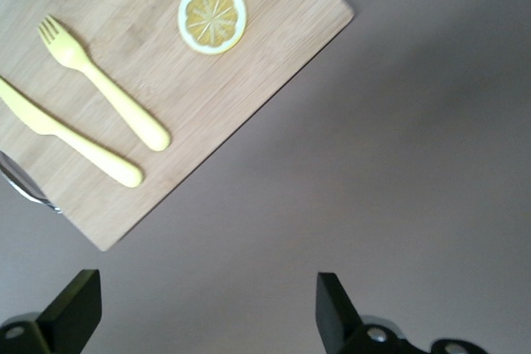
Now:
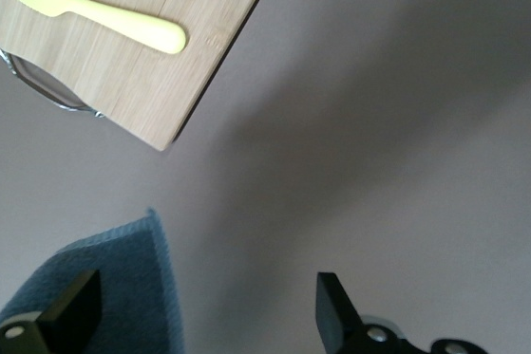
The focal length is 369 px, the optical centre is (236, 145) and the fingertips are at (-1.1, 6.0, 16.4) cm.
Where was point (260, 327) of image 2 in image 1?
out of view
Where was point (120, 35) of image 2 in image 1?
[90, 162]
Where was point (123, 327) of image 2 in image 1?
out of view
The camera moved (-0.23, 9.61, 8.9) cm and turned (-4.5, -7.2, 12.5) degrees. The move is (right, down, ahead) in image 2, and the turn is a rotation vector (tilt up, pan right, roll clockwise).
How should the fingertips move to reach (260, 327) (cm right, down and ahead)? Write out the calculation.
Same point in image 1: out of view, so can't triangulate
Depth by eye ≈ 37.5 cm
Right of the camera ≈ 2.5 cm
Down from the camera ≈ 18.7 cm
From the fingertips = (right, down, depth) − fingertips = (2.5, 18.7, 37.5) − (-1.1, 6.0, 16.4) = (3.6, 12.7, 21.1) cm
Between the fingers? no
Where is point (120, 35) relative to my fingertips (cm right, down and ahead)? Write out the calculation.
Same point in image 1: (90, 162)
Lens distortion: small
Without the rotation = (90, 162) rotated by (4.5, 7.2, -12.5) degrees = (145, 158)
Parallax in y = 158 − 35 = 123 px
Pixels from centre = 158 − 145 = 13 px
Depth = (focal length × move down − pixels from centre × move ahead) ÷ parallax = (369 × 9.61 − 13 × 8.9) ÷ 123 = (3546.09 − 115.7) ÷ 123 = 3430.39 ÷ 123 = 27.9 cm
Right of the camera = (x − centre x) × depth ÷ focal length = (120 − 236) × 27.9 ÷ 369 = -8.8 cm
Down from the camera = (y − centre y) × depth ÷ focal length = (35 − 145) × 27.9 ÷ 369 = -8.3 cm
From the fingertips = (right, down, depth) − fingertips = (-8.8, -8.3, 27.9) − (-1.1, 6.0, 16.4) = (-7.7, -14.3, 11.5) cm
Between the fingers? no
